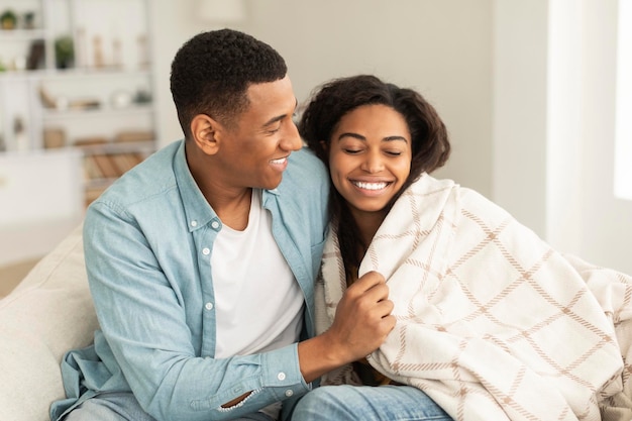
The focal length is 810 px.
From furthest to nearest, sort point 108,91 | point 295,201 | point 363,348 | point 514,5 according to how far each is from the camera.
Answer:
point 108,91, point 514,5, point 295,201, point 363,348

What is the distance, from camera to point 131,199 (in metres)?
1.57

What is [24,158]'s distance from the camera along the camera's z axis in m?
5.79

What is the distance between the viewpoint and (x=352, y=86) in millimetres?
1845

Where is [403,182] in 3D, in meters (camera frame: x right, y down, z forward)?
(0.19, -0.06, 1.80)

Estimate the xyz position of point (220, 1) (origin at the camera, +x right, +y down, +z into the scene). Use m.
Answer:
(-0.62, -1.35, 5.21)

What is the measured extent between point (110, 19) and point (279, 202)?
15.6 feet

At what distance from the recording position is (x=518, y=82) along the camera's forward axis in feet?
9.63

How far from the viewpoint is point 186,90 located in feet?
5.31

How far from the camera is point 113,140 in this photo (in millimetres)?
6145

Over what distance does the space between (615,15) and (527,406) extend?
1752mm

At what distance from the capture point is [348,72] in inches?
169

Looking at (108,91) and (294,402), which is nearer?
(294,402)

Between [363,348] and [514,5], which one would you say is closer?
[363,348]

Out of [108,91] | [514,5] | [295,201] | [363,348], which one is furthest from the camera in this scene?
[108,91]

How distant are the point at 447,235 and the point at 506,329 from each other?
24 centimetres

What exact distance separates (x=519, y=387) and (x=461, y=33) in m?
2.39

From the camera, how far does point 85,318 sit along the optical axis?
189 centimetres

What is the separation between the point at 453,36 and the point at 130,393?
245 centimetres

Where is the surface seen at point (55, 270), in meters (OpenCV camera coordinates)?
(-0.66, 0.15, 2.05)

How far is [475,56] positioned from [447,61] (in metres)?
0.17

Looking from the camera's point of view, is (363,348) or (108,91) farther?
(108,91)

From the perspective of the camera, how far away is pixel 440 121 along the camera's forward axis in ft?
6.15
